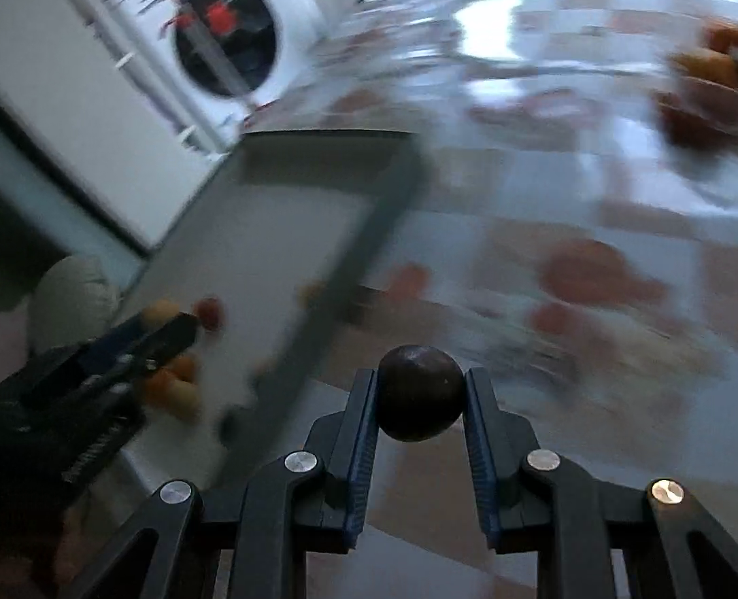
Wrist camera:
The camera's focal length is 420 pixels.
What's the camera depth reading for pixel x=228, y=22? In m, please. Answer: About 1.230 metres
How far from the camera would you say pixel x=671, y=365 is? In m, please. Answer: About 0.159 metres
Of pixel x=260, y=16 and pixel x=453, y=286, which sits deeper in the scene? Answer: Pixel x=260, y=16
